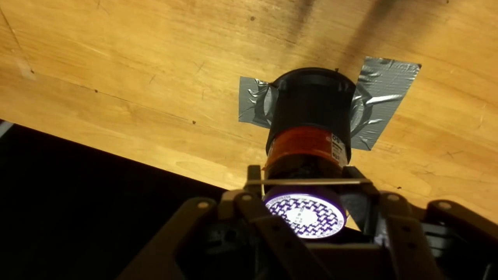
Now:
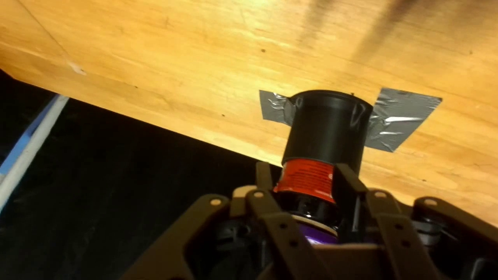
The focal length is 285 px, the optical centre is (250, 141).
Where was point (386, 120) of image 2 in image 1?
[367, 103]
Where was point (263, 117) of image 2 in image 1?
[239, 119]
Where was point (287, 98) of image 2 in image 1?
[269, 85]
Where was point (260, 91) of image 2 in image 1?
[241, 78]
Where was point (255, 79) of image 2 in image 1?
[238, 61]
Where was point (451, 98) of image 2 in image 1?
[428, 64]
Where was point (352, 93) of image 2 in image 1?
[336, 69]
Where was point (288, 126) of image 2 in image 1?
[266, 129]
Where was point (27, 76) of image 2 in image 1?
out of view
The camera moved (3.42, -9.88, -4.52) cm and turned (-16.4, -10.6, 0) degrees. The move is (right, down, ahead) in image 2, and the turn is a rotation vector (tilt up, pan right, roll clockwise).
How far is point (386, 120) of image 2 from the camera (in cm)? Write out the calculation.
Match in image 1: (367, 103)
Lens distortion: small
Without the rotation = (367, 103) rotated by (16.4, 10.6, 0) degrees = (450, 4)
Disparity in y = 4 − 120 = -116 px
Pixels from centre = 4 − 141 = -137 px
Depth = (focal length × move down − pixels from centre × move ahead) ÷ disparity = (285 × (-9.88) − (-137) × (-4.52)) ÷ (-116) = (-2815.8 − 619.24) ÷ (-116) = -3435.04 ÷ (-116) = 29.6 cm
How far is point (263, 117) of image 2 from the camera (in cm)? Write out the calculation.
Match in image 1: (239, 119)
Lens distortion: small
Without the rotation = (239, 119) rotated by (16.4, 10.6, 0) degrees = (293, 32)
Disparity in y = 32 − 117 = -85 px
Pixels from centre = 32 − 141 = -109 px
Depth = (focal length × move down − pixels from centre × move ahead) ÷ disparity = (285 × (-9.88) − (-109) × (-4.52)) ÷ (-85) = (-2815.8 − 492.68) ÷ (-85) = -3308.48 ÷ (-85) = 38.9 cm
